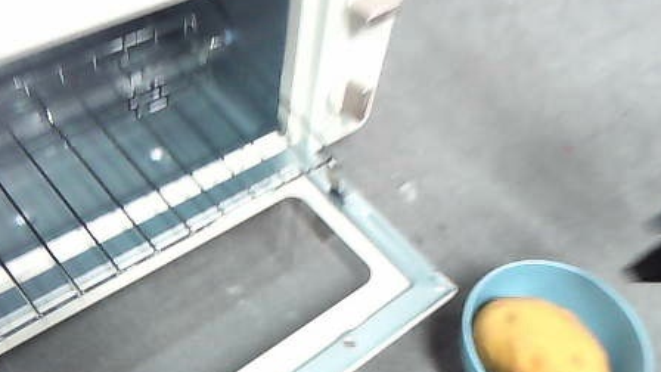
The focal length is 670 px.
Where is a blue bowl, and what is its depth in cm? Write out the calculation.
Pixel: (565, 285)
Edges: (462, 348), (651, 348)
Size in the image = 651 - 462 = 189 px
Physical size ≈ 12.3 cm
Distance = focal length * physical size / size in the image = 670 * 12.3 / 189 = 43.6 cm
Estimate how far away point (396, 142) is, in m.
0.579
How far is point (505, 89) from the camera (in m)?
0.640
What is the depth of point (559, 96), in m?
0.645
